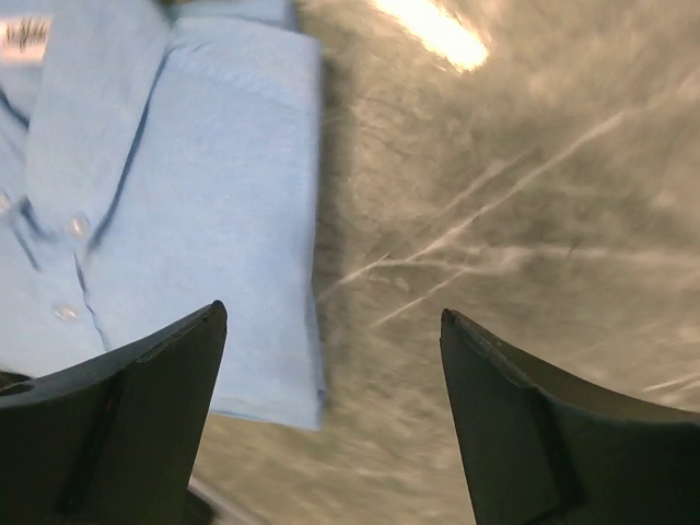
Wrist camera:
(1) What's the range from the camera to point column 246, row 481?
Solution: Around 30.6 cm
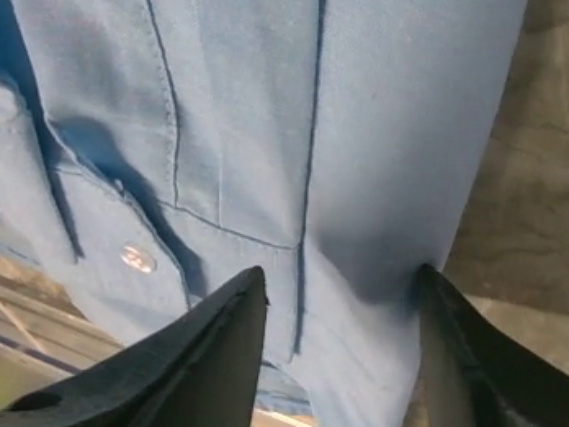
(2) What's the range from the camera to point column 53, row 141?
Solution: Around 17.4 cm
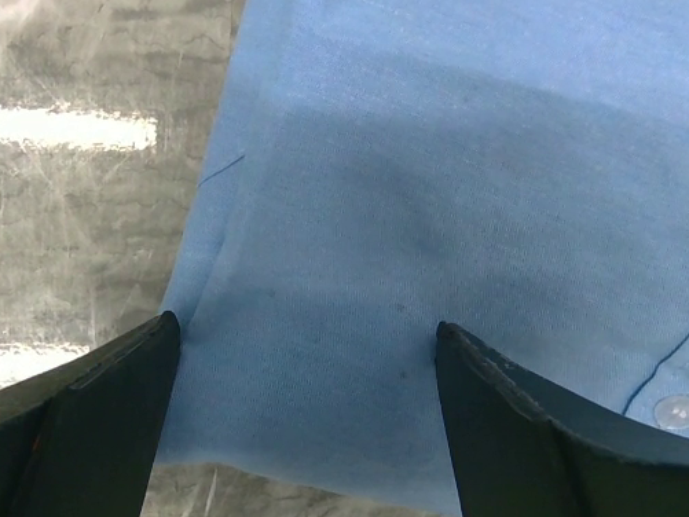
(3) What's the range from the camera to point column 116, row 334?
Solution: Around 15.9 cm
